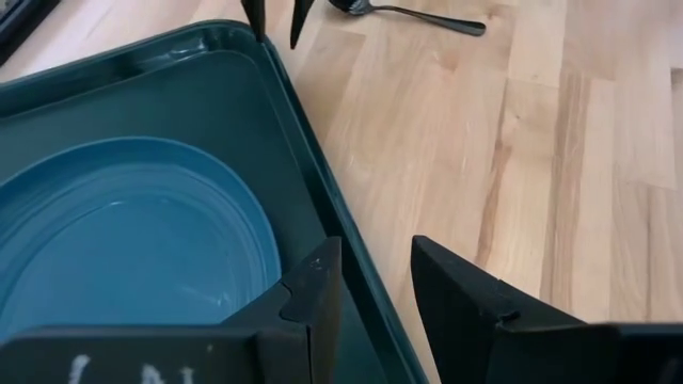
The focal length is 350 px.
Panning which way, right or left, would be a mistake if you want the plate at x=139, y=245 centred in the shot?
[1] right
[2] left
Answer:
[1]
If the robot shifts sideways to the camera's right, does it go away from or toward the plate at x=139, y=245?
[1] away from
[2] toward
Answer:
[1]
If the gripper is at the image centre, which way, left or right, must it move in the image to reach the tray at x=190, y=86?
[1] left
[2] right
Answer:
[1]
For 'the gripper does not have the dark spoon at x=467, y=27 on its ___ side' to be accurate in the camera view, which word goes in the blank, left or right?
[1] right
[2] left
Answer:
[2]
